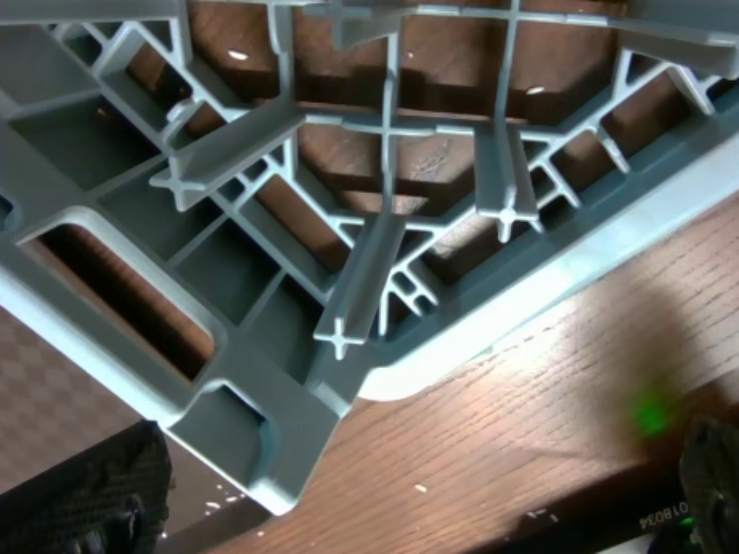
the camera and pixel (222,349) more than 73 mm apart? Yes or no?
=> Yes
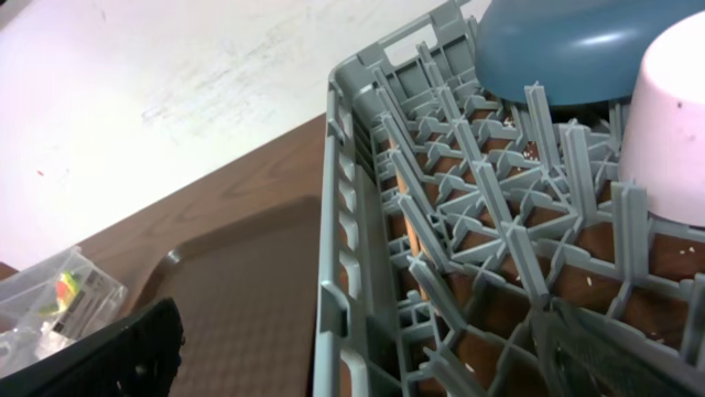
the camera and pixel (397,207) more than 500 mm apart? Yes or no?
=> No
